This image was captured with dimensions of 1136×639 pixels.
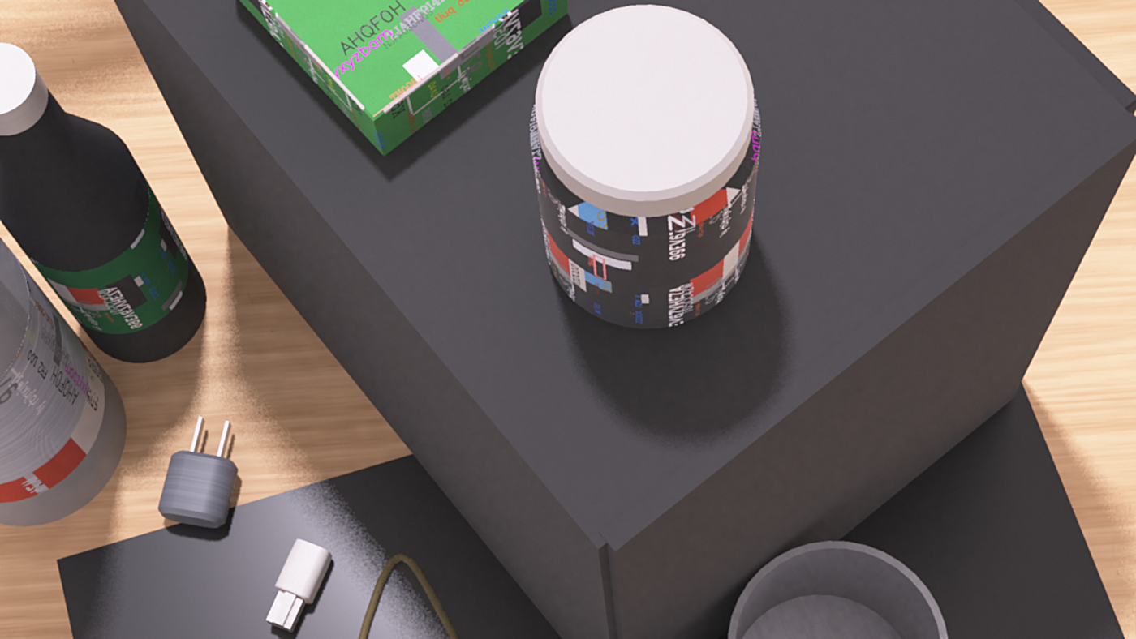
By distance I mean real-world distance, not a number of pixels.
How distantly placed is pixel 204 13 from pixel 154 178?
30.2cm

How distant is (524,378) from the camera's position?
2.130 ft

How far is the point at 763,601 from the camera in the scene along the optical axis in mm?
868

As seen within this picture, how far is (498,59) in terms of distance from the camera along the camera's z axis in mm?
684

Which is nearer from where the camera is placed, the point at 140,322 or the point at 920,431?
the point at 920,431

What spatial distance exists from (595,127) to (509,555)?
335 mm

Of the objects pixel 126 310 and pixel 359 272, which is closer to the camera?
pixel 359 272

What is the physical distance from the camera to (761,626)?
2.937ft

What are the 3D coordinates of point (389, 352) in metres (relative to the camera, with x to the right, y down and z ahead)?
(-0.067, 0.012, 0.759)

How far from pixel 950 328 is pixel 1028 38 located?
103mm

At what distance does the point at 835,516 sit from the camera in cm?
85.5

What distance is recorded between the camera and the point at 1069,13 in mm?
1001

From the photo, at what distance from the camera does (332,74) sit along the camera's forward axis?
0.660 meters

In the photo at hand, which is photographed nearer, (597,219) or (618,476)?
(597,219)

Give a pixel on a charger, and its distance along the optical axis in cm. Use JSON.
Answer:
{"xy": [199, 484], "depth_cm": 91.3}

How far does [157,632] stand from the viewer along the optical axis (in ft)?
2.987

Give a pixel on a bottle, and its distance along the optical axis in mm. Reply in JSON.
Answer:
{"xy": [92, 223], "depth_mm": 823}

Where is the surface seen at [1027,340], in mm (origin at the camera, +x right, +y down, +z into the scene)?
(189, 9, 835)

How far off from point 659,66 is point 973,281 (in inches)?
6.24
